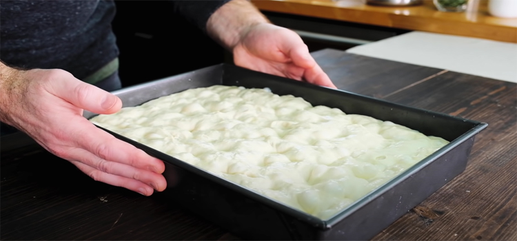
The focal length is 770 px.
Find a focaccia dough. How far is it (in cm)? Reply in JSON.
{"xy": [276, 143], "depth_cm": 81.2}
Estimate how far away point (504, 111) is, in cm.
98.9
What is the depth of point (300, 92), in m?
0.98
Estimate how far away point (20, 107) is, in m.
0.78
